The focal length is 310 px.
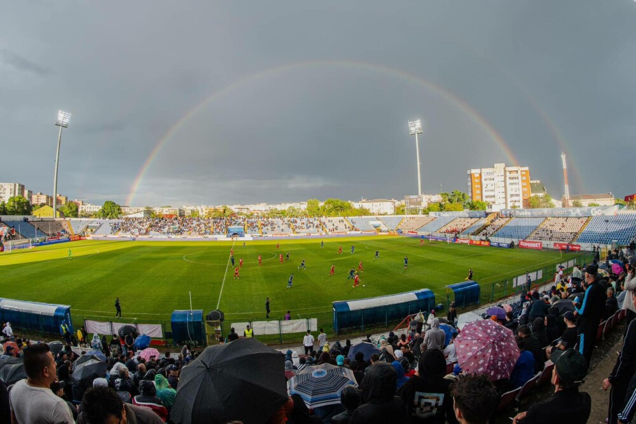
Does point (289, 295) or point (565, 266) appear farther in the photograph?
point (565, 266)

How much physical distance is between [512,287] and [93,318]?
2923 centimetres

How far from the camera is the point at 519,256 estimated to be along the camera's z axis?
39094 millimetres

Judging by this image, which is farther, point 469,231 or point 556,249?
point 469,231

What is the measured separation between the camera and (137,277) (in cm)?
2972

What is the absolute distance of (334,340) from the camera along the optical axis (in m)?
16.4

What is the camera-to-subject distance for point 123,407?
109 inches

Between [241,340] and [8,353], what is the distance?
12.9m

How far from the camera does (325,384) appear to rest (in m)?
5.51

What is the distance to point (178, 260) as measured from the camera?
39781mm

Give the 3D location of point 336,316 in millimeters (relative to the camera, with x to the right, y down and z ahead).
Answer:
(1014, 5671, 16922)

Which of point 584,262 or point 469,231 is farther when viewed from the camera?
point 469,231

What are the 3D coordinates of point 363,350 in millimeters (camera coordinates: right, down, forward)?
(1366, 4165, 9406)

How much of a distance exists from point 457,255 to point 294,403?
136 ft

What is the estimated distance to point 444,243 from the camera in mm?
55750

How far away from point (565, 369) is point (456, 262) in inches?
1404

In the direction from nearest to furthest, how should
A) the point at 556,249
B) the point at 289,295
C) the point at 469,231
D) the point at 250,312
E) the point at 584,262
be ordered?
the point at 250,312 → the point at 289,295 → the point at 584,262 → the point at 556,249 → the point at 469,231

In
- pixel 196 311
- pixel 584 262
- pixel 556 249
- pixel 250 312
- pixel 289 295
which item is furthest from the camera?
pixel 556 249

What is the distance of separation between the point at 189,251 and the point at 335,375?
49.3 meters

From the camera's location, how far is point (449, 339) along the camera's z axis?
1061 cm

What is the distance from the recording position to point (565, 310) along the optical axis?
10.1 m

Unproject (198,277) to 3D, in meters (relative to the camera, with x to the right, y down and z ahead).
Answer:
(-11.43, 6.25, 29.86)

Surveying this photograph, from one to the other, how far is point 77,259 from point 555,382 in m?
51.2
